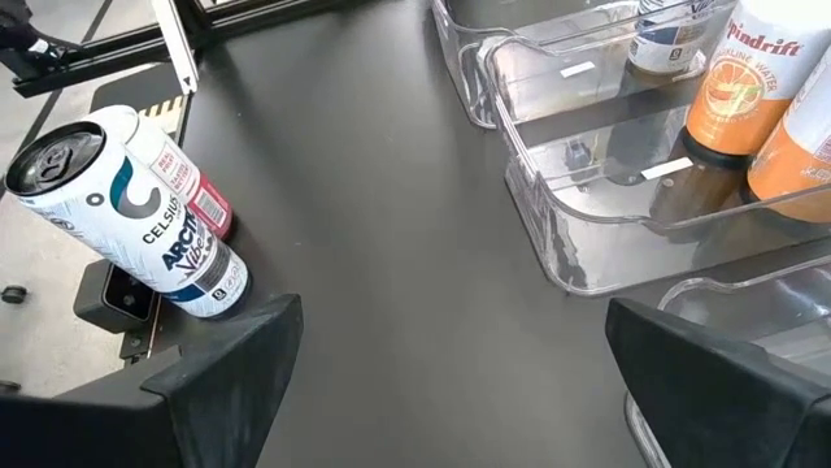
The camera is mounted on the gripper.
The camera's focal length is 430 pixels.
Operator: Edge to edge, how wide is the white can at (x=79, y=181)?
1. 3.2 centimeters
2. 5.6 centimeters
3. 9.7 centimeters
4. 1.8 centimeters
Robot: 2
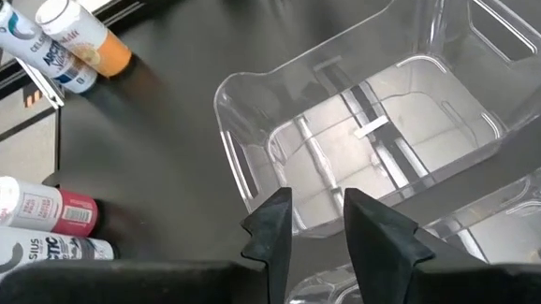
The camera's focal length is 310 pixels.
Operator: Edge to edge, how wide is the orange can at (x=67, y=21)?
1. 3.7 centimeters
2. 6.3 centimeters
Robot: 2
